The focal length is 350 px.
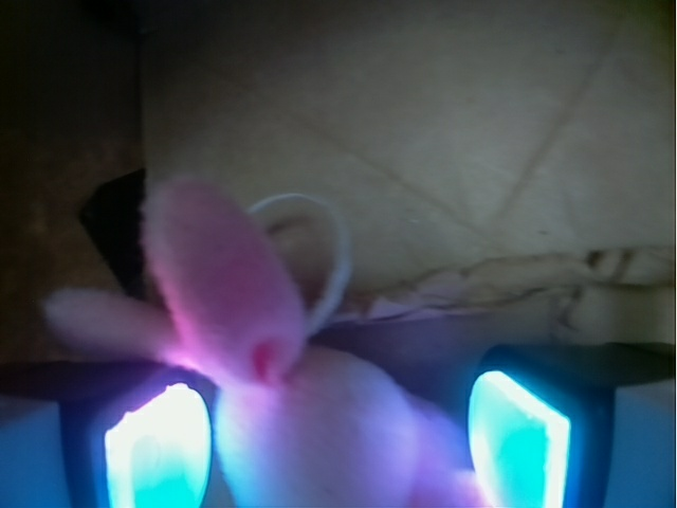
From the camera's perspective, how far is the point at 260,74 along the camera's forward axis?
0.081 m

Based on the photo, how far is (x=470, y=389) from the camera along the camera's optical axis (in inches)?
3.06

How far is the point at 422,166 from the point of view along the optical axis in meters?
0.076

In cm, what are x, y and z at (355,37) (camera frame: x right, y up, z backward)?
(0.8, 5.0, -7.7)

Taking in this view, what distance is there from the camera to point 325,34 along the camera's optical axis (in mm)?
78

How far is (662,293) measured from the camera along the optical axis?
0.228 feet

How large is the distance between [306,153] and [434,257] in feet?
0.122

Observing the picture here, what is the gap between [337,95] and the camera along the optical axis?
7.8 cm

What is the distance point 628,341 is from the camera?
0.072 metres

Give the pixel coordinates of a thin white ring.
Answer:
(337,254)

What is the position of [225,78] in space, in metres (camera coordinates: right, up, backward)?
(-0.023, 0.044, -0.083)

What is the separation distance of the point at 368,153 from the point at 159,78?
5.7 cm

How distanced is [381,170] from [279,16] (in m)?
0.045

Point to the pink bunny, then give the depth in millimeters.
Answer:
(317, 423), 50 millimeters

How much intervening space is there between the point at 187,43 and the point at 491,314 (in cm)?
9.7

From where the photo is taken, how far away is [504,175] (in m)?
0.074
